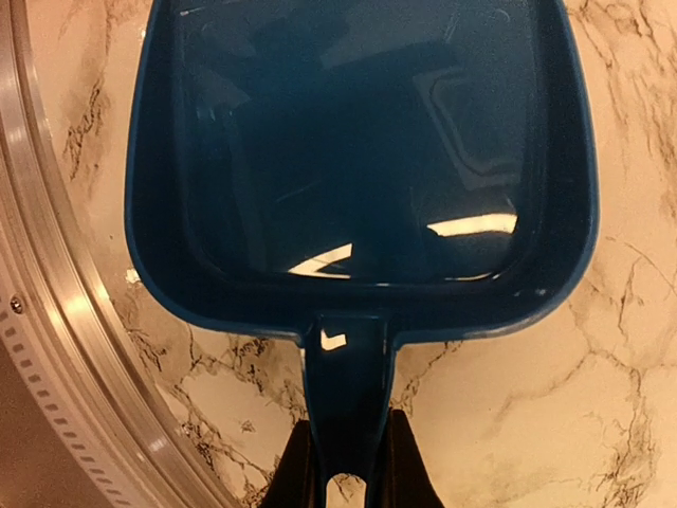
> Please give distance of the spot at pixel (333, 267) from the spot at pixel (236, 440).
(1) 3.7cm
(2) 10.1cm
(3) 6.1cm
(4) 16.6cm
2
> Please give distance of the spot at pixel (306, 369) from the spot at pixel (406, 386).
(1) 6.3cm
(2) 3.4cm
1
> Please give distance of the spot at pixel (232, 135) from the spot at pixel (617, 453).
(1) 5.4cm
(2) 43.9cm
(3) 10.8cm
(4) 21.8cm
4
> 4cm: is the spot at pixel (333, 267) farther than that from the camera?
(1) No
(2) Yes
2
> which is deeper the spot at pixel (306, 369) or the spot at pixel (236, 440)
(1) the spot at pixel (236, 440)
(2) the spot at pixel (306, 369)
1
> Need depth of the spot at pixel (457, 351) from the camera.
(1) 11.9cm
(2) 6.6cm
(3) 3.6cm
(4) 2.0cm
1
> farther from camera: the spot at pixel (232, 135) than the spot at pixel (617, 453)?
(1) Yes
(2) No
2
